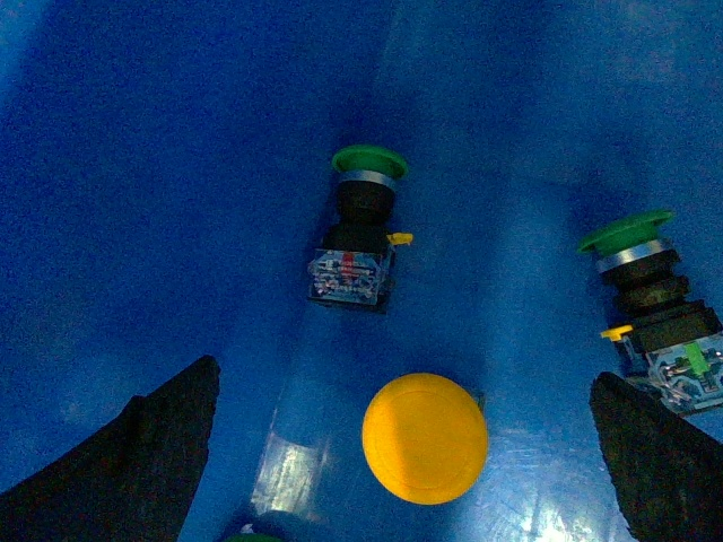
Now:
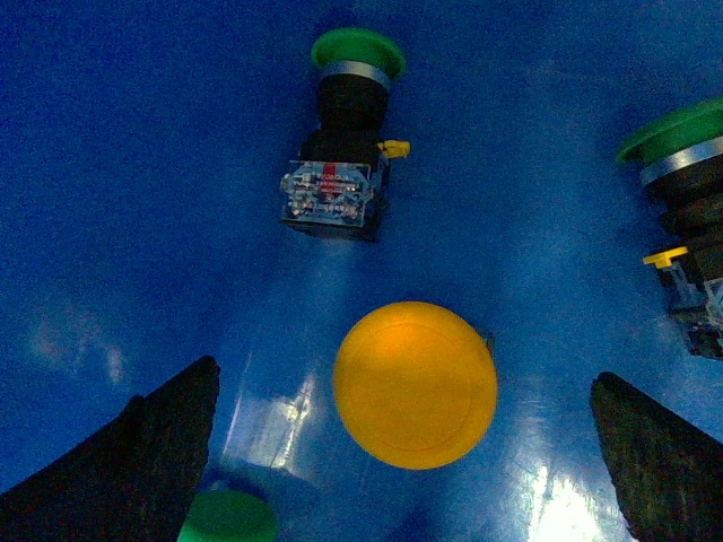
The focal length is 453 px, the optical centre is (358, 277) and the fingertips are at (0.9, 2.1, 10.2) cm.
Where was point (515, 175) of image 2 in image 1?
[498, 260]
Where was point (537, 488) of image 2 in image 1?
[524, 526]
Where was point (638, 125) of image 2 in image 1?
[594, 224]
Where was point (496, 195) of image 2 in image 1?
[483, 277]
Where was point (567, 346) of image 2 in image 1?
[545, 403]
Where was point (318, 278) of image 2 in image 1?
[336, 347]
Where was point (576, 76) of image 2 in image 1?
[544, 179]
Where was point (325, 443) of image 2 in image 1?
[341, 490]
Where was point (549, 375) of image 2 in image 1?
[531, 428]
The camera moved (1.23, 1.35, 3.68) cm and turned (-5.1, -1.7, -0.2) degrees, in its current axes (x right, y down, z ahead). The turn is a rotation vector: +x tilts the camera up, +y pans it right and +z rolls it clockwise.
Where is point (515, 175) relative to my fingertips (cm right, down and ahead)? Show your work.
Same point in image 1: (498, 260)
Lens distortion: small
Without the rotation = (498, 260) rotated by (5.1, 1.7, 0.2) degrees = (514, 220)
Disparity in y = 220 − 175 = 45 px
Pixels from centre = 220 − 277 = -57 px
Depth = (focal length × move down − pixels from centre × move ahead) ÷ disparity = (453 × 1.35 − (-57) × 3.68) ÷ 45 = (611.55 − (-209.76)) ÷ 45 = 821.31 ÷ 45 = 18.3 cm
Right of the camera = (x − centre x) × depth ÷ focal length = (515 − 358) × 18.3 ÷ 453 = 6.3 cm
Down from the camera = (y − centre y) × depth ÷ focal length = (175 − 277) × 18.3 ÷ 453 = -4.1 cm
From the fingertips = (right, down, depth) − fingertips = (6.3, -4.1, 18.3) − (0.9, 2.1, 10.2) = (5.4, -6.2, 8.1) cm
Between the fingers? no
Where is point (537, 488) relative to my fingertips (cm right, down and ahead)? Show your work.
Same point in image 1: (524, 526)
Lens distortion: small
Without the rotation = (524, 526) rotated by (5.1, 1.7, 0.2) degrees = (531, 479)
Disparity in y = 479 − 488 = -9 px, too small to triangulate
Estimated depth ≈ 16.0 cm
Right of the camera ≈ 6.4 cm
Down from the camera ≈ 7.6 cm
From the fingertips = (right, down, depth) − fingertips = (6.4, 7.6, 16.0) − (0.9, 2.1, 10.2) = (5.5, 5.5, 5.8) cm
Between the fingers? no
